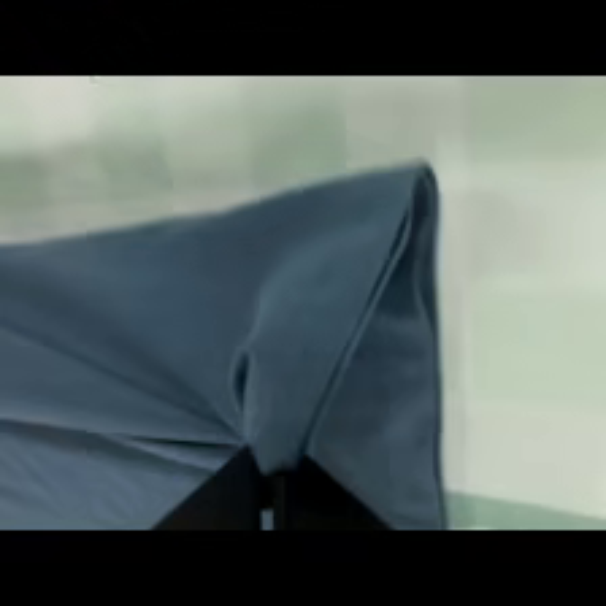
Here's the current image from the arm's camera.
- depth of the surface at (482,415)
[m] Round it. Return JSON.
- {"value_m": 0.23}
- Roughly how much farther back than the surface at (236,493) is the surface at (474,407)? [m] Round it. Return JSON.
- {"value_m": 0.08}
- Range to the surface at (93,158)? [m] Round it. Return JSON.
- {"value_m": 0.28}
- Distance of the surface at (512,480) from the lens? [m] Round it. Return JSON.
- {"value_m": 0.23}
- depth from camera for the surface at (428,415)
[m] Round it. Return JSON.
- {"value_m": 0.24}
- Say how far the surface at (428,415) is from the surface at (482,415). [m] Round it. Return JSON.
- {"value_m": 0.02}
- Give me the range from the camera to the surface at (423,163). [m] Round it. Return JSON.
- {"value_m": 0.21}
